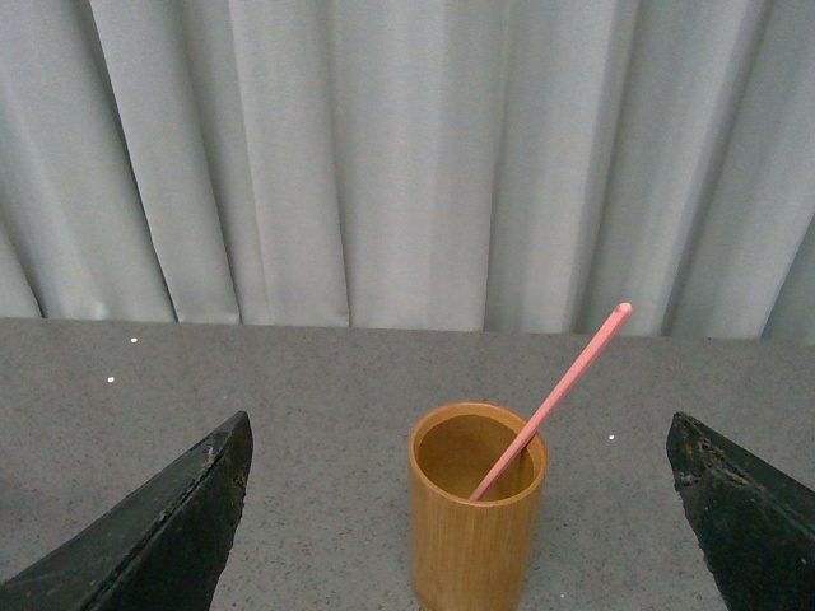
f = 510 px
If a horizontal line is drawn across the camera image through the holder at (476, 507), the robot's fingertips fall above it.
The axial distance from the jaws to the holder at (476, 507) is 4 inches.
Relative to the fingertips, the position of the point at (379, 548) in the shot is lower.
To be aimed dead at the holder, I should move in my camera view down.
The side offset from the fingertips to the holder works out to 1 inch right.
